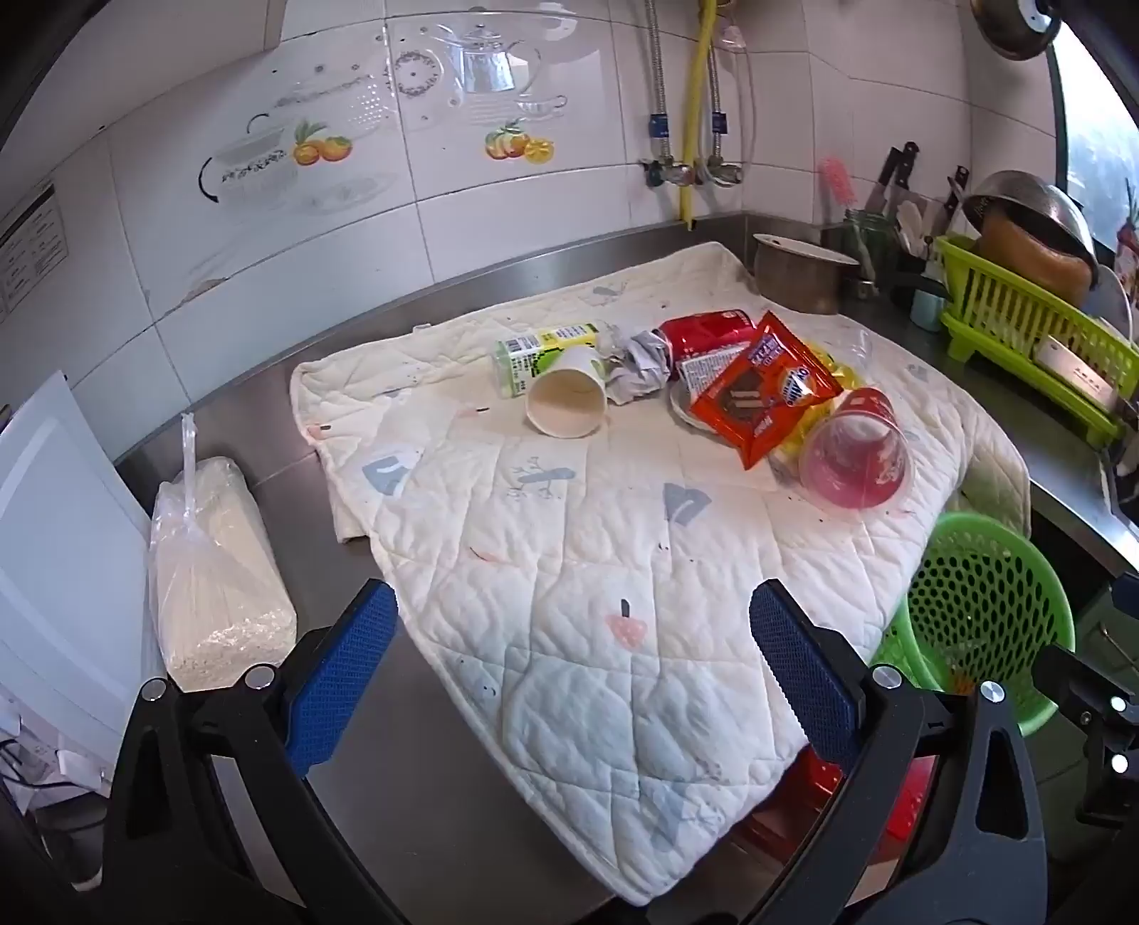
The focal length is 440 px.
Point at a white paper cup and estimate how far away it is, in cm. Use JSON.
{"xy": [567, 396], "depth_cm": 39.7}
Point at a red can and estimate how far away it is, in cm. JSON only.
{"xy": [690, 335], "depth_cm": 42.3}
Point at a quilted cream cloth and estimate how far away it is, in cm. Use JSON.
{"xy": [575, 585], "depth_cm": 27.9}
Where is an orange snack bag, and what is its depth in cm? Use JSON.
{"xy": [769, 386], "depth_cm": 31.1}
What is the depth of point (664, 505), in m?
0.33
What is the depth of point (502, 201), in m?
0.47
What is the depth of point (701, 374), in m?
0.36
